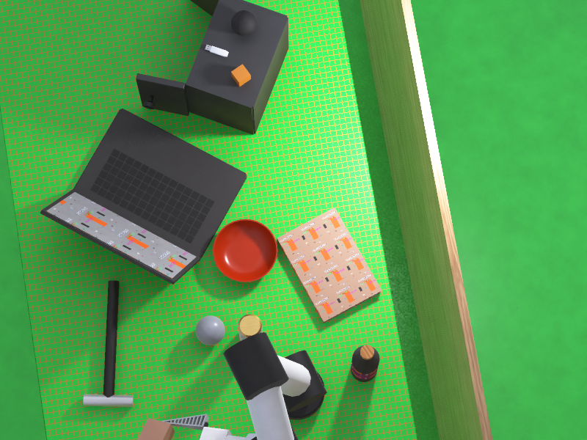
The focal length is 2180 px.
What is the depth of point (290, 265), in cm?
495.1
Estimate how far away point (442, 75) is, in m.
5.898
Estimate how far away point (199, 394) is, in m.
4.889
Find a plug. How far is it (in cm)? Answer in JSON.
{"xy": [216, 50], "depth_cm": 483.2}
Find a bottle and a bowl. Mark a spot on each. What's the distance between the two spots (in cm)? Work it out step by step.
Bottle: at (365, 363), depth ≈ 472.8 cm
Bowl: at (245, 250), depth ≈ 496.0 cm
Difference across the image ≈ 35.9 cm
Depth difference = 496.0 − 472.8 = 23.2 cm
Distance = √(difference across the image² + depth difference²) = √(35.9² + 23.2²) = 42.7 cm
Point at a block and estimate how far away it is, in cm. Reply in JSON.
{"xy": [241, 75], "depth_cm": 479.4}
